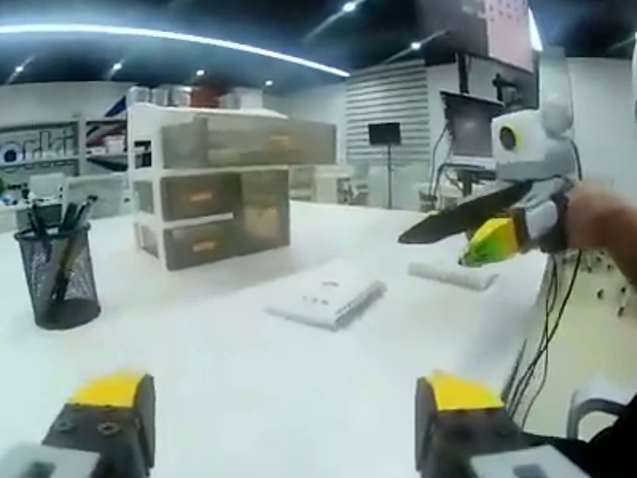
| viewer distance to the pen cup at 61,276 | 0.254 metres. |
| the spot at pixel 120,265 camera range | 0.466 metres. |
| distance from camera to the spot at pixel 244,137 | 0.361 metres. |
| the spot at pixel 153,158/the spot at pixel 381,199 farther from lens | The spot at pixel 381,199. |
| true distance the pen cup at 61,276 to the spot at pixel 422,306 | 0.368 metres. |
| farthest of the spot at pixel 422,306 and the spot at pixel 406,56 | The spot at pixel 406,56. |
